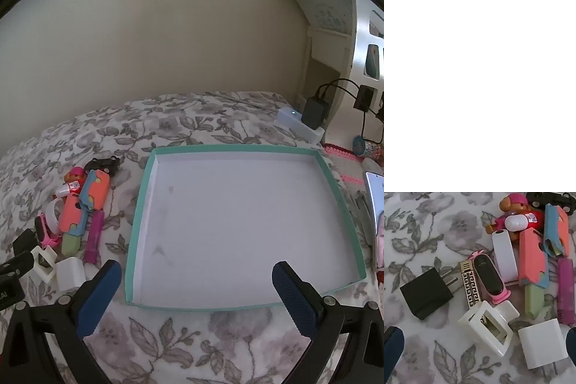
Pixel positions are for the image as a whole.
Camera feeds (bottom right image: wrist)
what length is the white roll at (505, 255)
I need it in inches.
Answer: 2 inches
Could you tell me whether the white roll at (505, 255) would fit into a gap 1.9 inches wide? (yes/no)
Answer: yes
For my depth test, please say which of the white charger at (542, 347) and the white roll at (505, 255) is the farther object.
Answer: the white roll
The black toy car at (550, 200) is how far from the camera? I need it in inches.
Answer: 10 inches
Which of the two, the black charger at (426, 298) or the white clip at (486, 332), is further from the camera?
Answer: the black charger
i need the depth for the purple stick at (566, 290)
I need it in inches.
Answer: 8 inches
